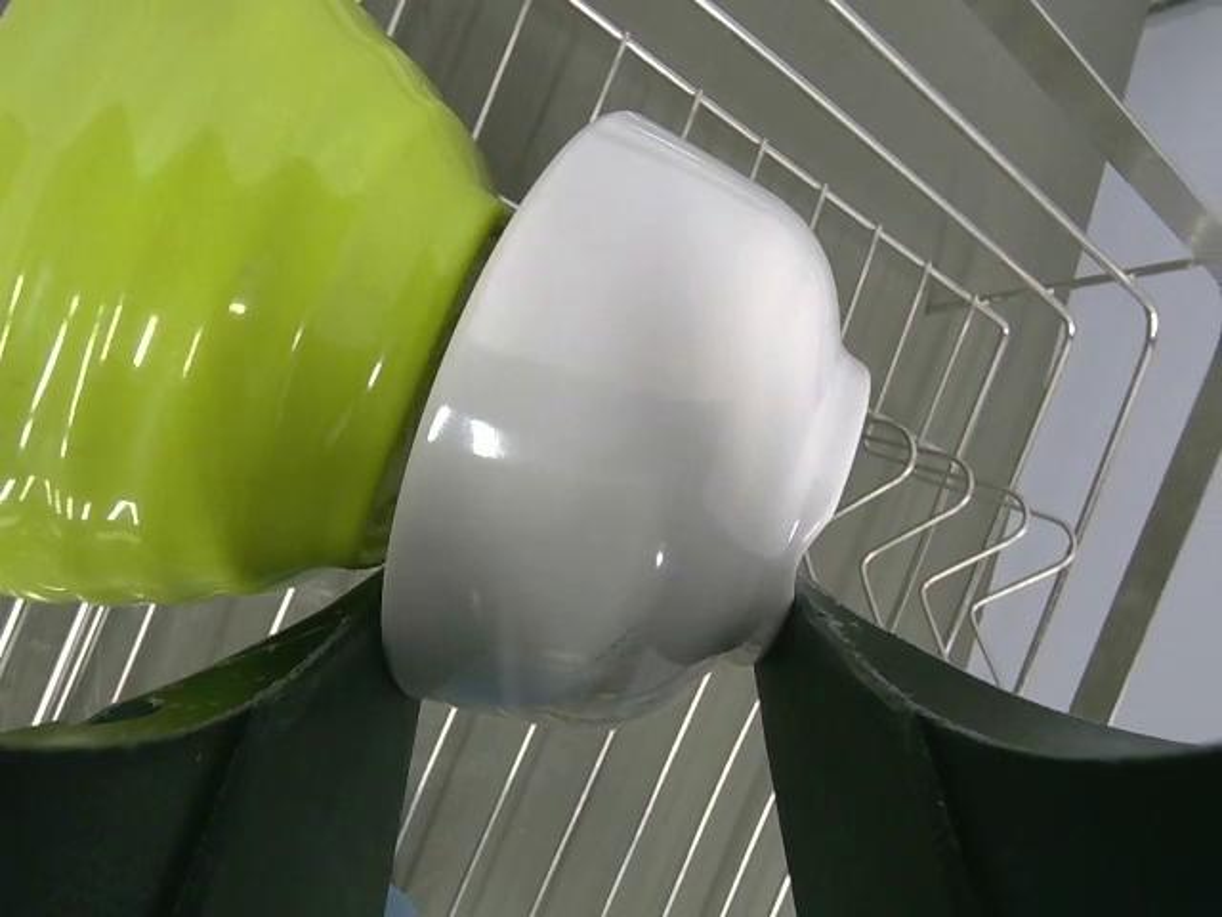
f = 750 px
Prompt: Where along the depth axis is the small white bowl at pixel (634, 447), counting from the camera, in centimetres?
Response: 9.7 centimetres

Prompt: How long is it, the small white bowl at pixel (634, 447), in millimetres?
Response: 88 millimetres

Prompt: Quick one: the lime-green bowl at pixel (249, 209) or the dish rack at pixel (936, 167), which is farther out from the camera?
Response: the dish rack

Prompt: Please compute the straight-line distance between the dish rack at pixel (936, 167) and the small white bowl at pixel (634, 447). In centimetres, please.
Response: 28.6 centimetres

